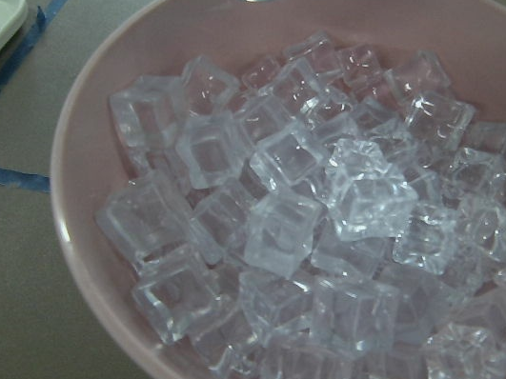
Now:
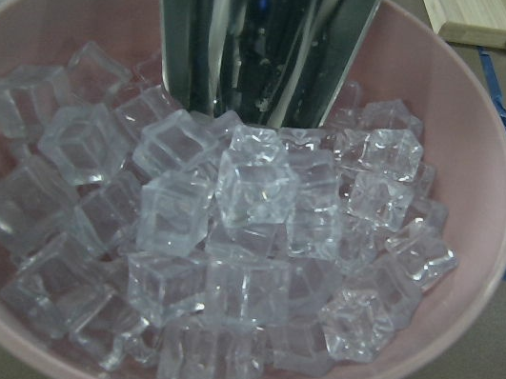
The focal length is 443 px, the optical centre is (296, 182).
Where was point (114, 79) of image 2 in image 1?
[222, 89]
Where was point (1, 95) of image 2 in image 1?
[125, 107]
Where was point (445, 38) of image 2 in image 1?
out of view
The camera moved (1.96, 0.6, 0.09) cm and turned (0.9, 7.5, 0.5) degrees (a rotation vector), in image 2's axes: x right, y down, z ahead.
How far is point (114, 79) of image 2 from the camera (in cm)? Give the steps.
Same point in image 1: (222, 89)
Lens distortion: small
With the camera's turn undone = (222, 89) rotated by (-0.9, -7.5, -0.5) degrees = (160, 94)
Disparity in x = 160 − 114 = 46 px
Pixels from centre = 160 − 296 = -136 px
Depth = (focal length × move right − pixels from centre × move ahead) ÷ disparity = (443 × 1.96 − (-136) × 0.09) ÷ 46 = (868.28 − (-12.24)) ÷ 46 = 880.52 ÷ 46 = 19.1 cm
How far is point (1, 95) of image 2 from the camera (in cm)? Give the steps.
Same point in image 1: (125, 107)
Lens distortion: small
With the camera's turn undone = (125, 107) rotated by (-0.9, -7.5, -0.5) degrees = (54, 112)
Disparity in x = 54 − 1 = 53 px
Pixels from centre = 54 − 296 = -242 px
Depth = (focal length × move right − pixels from centre × move ahead) ÷ disparity = (443 × 1.96 − (-242) × 0.09) ÷ 53 = (868.28 − (-21.78)) ÷ 53 = 890.06 ÷ 53 = 16.8 cm
